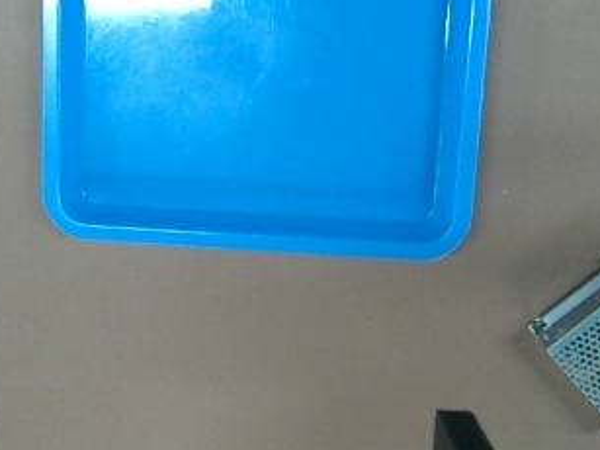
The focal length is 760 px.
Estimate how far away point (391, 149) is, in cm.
60.4
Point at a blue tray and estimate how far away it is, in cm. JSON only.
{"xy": [264, 75], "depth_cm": 60.0}
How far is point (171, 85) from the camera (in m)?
0.60
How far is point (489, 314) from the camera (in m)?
0.62
